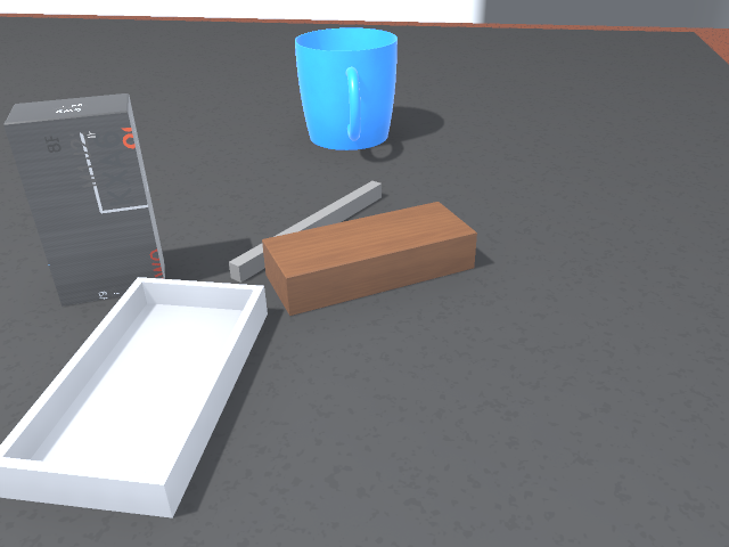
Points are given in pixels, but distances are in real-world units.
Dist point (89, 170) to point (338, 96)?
Approximately 286 millimeters.
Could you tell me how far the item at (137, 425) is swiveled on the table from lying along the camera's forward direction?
Approximately 9°.
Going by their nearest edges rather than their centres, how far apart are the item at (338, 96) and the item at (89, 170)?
Approximately 211 millimeters.
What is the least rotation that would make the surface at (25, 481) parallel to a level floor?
Approximately 90°.
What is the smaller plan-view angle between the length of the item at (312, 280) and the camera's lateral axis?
Approximately 24°.
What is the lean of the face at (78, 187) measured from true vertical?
Approximately 0°.
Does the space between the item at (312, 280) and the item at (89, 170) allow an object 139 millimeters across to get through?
No.
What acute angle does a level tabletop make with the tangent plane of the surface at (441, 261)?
Approximately 90°.
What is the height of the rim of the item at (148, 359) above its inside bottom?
Approximately 16 millimeters.
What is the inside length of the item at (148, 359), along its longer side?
Approximately 143 millimeters.
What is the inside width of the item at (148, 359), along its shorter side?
Approximately 72 millimeters.
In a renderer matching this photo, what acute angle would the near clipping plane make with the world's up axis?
Approximately 32°.
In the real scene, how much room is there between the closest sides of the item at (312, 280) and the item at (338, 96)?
Approximately 144 millimeters.
